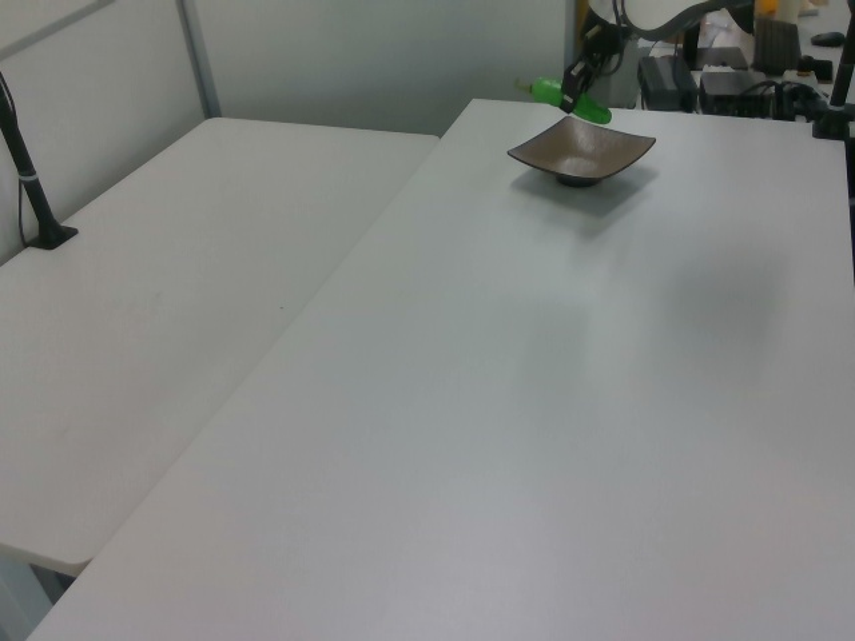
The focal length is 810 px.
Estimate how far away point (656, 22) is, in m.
1.047
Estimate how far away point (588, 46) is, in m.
1.243
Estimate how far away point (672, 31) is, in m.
1.054
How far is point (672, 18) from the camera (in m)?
1.036
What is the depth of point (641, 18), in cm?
105.4
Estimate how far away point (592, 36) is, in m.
1.230
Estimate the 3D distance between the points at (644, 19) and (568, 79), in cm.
22.7
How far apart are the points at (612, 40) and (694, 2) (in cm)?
21.7
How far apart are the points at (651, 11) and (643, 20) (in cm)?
1.7
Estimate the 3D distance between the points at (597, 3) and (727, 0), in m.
0.242
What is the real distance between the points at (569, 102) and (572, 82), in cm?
6.0
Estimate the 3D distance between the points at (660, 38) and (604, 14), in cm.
14.9
